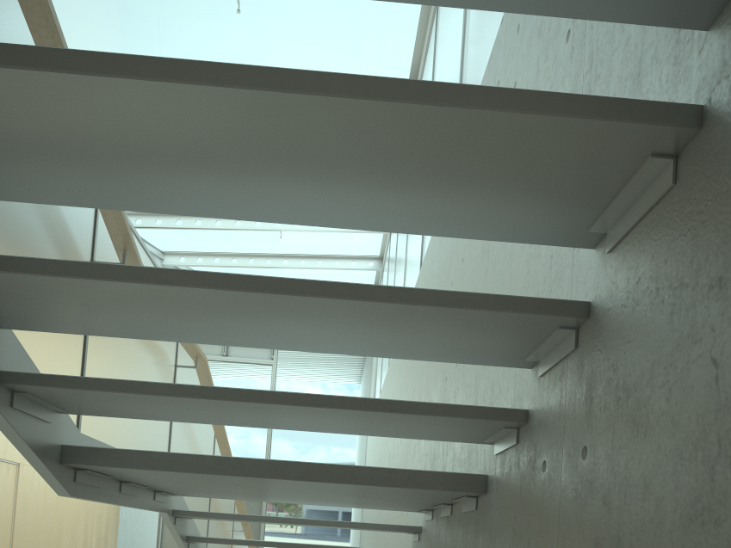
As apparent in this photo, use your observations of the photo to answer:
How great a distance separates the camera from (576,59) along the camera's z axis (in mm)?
2144

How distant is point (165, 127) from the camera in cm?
140

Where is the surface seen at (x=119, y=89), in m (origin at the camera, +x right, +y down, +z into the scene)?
(-0.39, -0.28, 1.31)

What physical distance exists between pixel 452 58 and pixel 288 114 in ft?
14.4

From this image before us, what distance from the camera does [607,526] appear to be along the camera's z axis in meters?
1.37

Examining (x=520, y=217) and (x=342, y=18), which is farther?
(x=342, y=18)

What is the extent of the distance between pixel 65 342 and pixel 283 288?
1.33 m

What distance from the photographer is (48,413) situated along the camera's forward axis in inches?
94.4

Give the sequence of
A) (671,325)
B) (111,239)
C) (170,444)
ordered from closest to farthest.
(671,325), (111,239), (170,444)

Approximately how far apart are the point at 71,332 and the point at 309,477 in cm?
92

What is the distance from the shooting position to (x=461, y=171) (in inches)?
57.8

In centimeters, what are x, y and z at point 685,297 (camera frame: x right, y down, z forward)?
(51, 4, 123)

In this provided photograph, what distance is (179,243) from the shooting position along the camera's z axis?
13067 millimetres

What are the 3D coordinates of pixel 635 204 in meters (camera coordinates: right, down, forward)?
(0.52, -0.12, 1.51)

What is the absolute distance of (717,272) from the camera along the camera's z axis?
1139 millimetres

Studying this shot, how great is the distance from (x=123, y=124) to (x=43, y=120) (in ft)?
0.46

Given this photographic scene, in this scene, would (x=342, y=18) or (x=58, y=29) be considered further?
(x=342, y=18)

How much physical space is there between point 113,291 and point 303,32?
21.7 feet

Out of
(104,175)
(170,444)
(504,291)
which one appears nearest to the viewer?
(104,175)

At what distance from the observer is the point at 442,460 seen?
12.0 ft

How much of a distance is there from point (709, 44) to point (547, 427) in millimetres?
921

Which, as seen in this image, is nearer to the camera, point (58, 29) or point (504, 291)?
point (58, 29)

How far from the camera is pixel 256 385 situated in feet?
47.6
